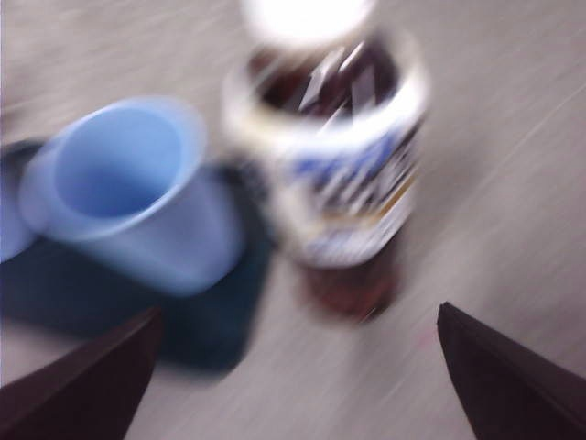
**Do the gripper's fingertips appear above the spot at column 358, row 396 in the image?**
Yes.

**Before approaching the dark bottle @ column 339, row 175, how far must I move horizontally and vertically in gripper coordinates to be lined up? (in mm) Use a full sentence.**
The in-plane displacement from the gripper axis to the dark bottle @ column 339, row 175 amounts to 10 millimetres right and 40 millimetres up.

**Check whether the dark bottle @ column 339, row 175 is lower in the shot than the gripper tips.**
No.

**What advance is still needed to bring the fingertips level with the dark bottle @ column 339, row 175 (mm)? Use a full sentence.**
To be level with the dark bottle @ column 339, row 175, the gripper must still advance 13 millimetres.

